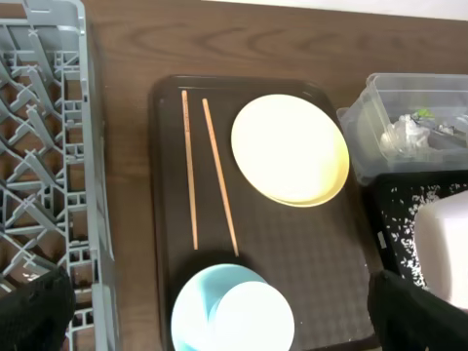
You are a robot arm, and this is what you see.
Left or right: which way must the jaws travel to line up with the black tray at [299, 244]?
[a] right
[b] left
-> [a] right
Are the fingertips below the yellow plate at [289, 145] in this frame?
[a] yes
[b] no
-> [a] yes
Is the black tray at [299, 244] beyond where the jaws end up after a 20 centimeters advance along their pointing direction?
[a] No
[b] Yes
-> [b] Yes
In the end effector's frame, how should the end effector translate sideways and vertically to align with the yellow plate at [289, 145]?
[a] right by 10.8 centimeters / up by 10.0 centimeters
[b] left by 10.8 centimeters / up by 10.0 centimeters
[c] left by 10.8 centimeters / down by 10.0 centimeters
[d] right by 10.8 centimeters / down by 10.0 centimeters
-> [d] right by 10.8 centimeters / down by 10.0 centimeters
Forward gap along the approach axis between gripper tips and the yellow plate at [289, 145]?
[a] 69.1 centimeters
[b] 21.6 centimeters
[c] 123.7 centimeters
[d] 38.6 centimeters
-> [d] 38.6 centimeters
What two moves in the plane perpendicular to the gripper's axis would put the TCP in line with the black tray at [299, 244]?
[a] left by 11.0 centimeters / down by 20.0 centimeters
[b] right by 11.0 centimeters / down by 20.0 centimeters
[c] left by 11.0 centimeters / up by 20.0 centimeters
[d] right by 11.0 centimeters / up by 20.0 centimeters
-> [b] right by 11.0 centimeters / down by 20.0 centimeters
